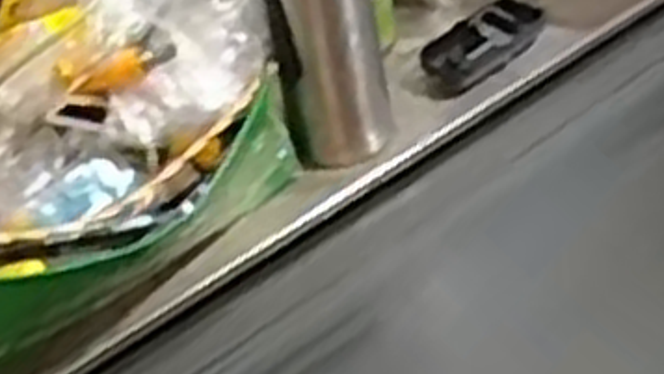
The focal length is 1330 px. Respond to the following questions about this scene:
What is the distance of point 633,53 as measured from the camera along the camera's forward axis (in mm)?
1122

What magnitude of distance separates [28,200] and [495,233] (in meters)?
0.365

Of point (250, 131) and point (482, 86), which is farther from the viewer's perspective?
point (482, 86)

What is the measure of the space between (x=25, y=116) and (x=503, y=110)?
401 millimetres

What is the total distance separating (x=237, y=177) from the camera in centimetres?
89.5

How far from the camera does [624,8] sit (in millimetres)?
1117

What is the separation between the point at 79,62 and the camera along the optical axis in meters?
0.846

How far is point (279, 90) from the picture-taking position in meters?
0.935

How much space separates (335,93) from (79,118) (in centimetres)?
18.5

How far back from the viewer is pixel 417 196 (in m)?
1.008

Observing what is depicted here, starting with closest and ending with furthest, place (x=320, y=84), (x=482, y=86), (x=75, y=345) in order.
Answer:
1. (x=75, y=345)
2. (x=320, y=84)
3. (x=482, y=86)

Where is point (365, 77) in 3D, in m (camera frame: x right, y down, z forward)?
(0.024, -0.080, 0.964)

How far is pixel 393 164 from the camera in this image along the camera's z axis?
100.6 centimetres

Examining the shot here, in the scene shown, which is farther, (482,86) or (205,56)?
(482,86)

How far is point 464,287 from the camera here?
1.000 m

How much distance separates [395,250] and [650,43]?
0.318 m

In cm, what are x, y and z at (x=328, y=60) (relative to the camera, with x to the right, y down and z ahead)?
(-0.3, -9.0, 94.1)

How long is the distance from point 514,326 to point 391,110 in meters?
0.187

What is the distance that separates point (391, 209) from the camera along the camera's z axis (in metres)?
0.997

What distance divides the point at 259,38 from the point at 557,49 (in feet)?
0.994

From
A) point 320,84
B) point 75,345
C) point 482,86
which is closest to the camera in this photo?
point 75,345

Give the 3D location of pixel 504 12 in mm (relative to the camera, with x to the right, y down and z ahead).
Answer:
(139, -140, 1058)
